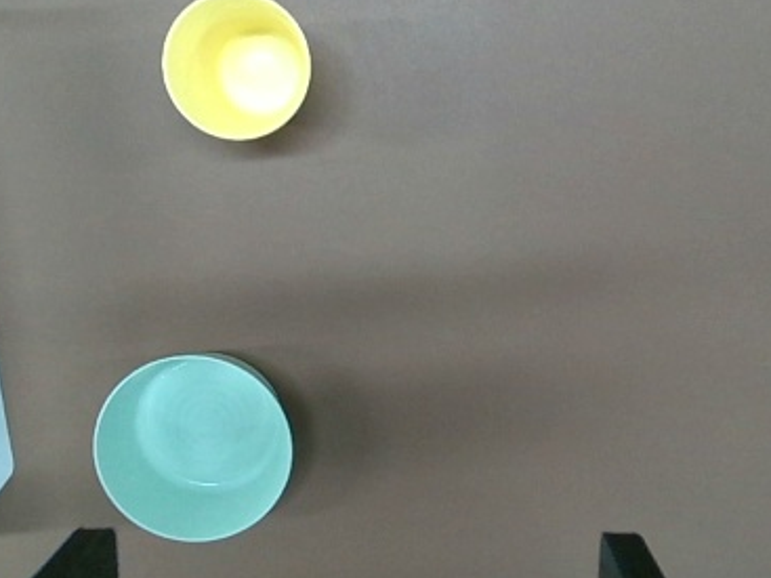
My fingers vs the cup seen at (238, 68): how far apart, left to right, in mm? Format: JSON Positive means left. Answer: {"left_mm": 96}
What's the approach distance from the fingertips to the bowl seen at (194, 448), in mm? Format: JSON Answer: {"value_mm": 350}
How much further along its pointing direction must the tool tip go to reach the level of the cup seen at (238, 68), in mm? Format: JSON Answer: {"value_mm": 338}
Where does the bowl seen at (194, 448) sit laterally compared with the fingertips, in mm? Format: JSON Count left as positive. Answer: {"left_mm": 132}
